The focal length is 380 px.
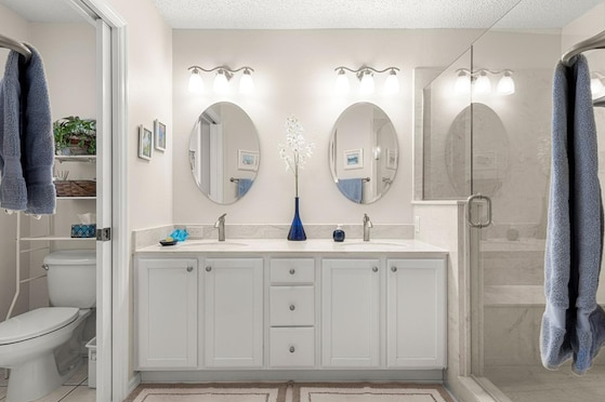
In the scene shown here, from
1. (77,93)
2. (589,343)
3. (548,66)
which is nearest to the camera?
(589,343)

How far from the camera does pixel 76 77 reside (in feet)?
8.91

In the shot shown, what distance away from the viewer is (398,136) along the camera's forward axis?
2.89 metres

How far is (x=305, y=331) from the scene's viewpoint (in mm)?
2255

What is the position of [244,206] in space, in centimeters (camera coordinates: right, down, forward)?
(-44, 4, 290)

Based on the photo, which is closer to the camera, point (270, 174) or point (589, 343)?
point (589, 343)

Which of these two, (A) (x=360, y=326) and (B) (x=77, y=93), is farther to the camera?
(B) (x=77, y=93)

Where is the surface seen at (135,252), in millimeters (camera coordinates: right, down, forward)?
(-977, 301, 2236)

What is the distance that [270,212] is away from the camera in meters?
2.90

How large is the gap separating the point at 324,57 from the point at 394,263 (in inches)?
64.2

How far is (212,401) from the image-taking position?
211cm

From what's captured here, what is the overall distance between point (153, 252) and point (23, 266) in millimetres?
1166

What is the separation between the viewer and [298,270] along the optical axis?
227 cm

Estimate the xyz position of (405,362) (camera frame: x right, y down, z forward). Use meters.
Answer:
(0.61, 0.95, 2.25)

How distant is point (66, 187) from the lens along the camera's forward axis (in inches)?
95.1

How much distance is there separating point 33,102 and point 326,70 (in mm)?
2255

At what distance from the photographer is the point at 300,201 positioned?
9.51 ft

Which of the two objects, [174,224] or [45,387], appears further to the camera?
[174,224]

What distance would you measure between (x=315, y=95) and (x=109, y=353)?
2149mm

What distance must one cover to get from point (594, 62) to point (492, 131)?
0.74 metres

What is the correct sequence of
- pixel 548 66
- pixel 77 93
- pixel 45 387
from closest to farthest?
1. pixel 548 66
2. pixel 45 387
3. pixel 77 93

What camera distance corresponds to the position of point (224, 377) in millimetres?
2318

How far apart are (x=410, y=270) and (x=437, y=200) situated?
22.3 inches
